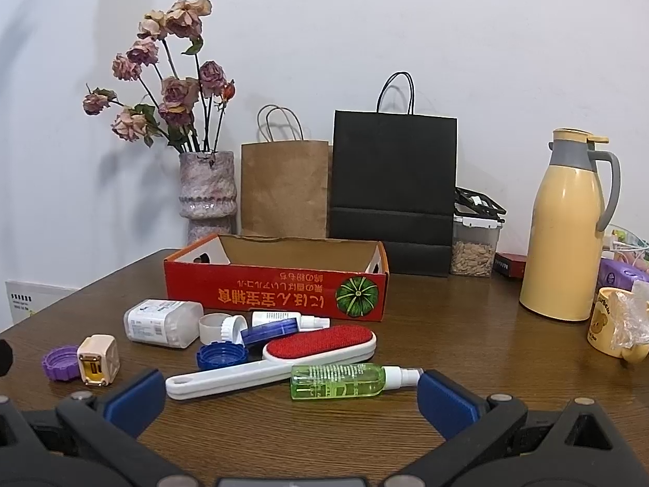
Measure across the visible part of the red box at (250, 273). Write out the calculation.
Actual size ~ 32.3 cm
Edge pixels: (164, 268), (387, 282)
Size in pixels = sqrt((387 - 164)**2 + (282 - 268)**2) = 223 px
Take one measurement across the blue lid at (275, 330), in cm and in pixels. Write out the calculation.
Actual size ~ 6.4 cm
Edge pixels: (242, 340), (298, 324)
Size in pixels = sqrt((298 - 242)**2 + (340 - 324)**2) = 58 px
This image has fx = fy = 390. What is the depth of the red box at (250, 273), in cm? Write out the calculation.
Depth = focal length * actual size / size in pixels = 390 * 32.3 / 223 = 56.5 cm
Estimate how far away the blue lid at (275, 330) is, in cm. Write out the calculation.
Depth = focal length * actual size / size in pixels = 390 * 6.4 / 58 = 43.0 cm
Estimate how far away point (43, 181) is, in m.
1.016
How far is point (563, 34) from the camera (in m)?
0.627
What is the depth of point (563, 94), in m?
0.679
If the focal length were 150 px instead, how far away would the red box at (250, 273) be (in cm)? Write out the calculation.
Depth = focal length * actual size / size in pixels = 150 * 32.3 / 223 = 21.7 cm
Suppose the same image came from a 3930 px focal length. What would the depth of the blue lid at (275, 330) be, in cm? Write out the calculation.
Depth = focal length * actual size / size in pixels = 3930 * 6.4 / 58 = 433.7 cm
